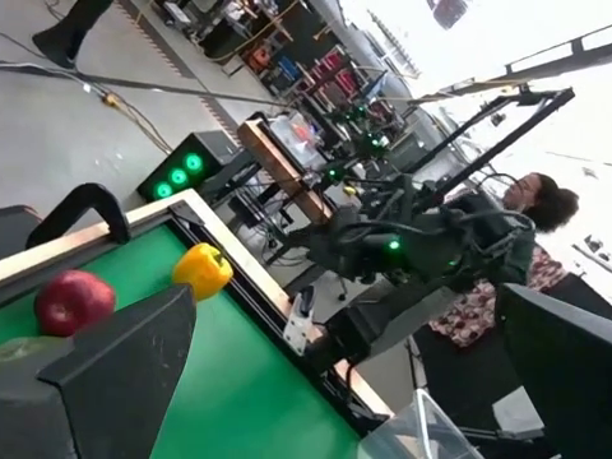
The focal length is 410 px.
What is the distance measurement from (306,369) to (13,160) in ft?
5.627

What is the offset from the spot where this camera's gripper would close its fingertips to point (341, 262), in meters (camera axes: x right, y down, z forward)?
(0.036, 0.024, 0.455)

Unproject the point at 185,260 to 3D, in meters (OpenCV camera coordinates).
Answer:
(-0.173, 0.045, 0.595)

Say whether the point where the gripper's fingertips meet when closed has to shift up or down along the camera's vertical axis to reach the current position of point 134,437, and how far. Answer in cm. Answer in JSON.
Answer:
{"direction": "down", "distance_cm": 2.0}

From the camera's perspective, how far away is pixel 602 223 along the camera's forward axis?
456.9cm

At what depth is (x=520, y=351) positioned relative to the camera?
0.313 ft

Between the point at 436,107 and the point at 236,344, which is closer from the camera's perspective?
the point at 236,344

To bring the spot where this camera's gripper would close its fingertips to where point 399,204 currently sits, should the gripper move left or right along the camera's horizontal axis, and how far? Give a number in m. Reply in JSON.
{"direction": "right", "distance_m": 0.110}

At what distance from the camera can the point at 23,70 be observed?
2.259 m

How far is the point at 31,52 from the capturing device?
2422 mm

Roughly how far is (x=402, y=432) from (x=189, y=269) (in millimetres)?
416

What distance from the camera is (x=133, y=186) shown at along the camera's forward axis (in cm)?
235.1

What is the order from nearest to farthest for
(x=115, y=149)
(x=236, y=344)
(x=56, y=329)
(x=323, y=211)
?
(x=56, y=329) → (x=236, y=344) → (x=323, y=211) → (x=115, y=149)

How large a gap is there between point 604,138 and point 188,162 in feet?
13.558

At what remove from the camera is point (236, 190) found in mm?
2728

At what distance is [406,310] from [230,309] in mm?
292

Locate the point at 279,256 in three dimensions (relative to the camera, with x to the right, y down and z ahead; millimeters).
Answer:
(-181, 190, 2864)

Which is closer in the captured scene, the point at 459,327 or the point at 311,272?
the point at 311,272

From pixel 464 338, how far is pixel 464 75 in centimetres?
308.9

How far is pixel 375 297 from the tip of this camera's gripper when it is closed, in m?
0.623

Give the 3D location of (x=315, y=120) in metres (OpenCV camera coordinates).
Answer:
(0.065, -0.751, 2.855)

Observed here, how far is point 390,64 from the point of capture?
5.124 metres

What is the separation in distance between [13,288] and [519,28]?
392.5 centimetres

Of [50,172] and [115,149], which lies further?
[115,149]

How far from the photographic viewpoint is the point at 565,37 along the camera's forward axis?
2.513 meters

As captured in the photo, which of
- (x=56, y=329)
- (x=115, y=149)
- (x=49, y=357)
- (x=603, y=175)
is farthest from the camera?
(x=603, y=175)

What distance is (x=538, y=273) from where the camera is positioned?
13.223 feet
